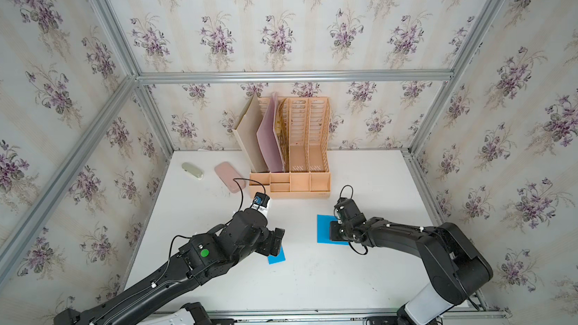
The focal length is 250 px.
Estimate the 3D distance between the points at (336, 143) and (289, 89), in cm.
37.5
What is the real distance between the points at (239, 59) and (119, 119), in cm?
47.8
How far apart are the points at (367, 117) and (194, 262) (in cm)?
96.8
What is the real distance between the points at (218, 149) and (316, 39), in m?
0.672
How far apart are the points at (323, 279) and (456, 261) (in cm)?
45.3
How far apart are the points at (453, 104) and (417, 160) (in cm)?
33.1
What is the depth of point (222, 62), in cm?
95.5
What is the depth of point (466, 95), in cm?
94.5
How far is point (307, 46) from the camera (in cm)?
92.1
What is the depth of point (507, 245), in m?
0.785
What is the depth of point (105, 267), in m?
0.815
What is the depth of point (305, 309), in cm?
79.9
